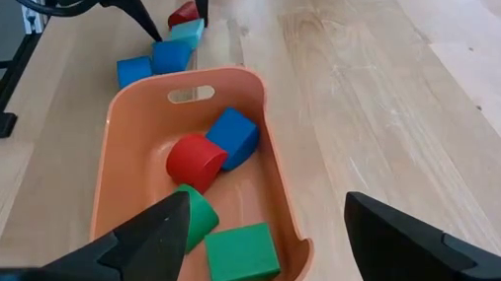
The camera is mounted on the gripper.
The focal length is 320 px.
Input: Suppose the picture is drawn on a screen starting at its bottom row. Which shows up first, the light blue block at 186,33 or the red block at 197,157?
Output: the red block
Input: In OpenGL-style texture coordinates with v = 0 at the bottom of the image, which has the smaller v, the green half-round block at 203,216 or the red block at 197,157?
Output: the green half-round block
